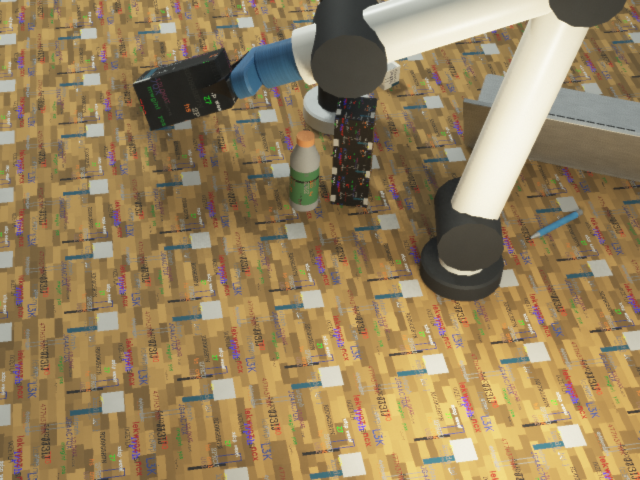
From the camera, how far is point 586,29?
5.144ft

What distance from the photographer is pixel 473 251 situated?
5.950 ft

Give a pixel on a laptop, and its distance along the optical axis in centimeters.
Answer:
(573,135), 198.0 centimeters

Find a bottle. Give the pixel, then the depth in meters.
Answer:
(304, 173), 1.964 meters

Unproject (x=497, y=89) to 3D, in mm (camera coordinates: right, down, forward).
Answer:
(348, -295, 2286)

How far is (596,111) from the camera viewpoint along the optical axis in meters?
2.244

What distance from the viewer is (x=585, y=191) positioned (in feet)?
6.852

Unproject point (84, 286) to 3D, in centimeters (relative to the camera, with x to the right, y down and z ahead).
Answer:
(-37.9, 7.5, 187.6)

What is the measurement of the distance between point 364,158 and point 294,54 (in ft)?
1.316

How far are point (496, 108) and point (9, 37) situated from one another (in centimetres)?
115.6

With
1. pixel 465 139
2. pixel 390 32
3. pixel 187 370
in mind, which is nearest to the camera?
pixel 390 32

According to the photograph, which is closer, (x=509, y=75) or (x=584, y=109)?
(x=509, y=75)

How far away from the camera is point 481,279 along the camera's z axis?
73.53 inches

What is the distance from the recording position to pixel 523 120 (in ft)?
5.440

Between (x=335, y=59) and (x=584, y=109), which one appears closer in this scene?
(x=335, y=59)

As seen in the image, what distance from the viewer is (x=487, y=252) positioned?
1.814 meters

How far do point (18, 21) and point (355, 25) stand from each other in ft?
3.665

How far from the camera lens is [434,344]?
5.938ft

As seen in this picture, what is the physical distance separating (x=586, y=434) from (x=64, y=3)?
4.762 feet
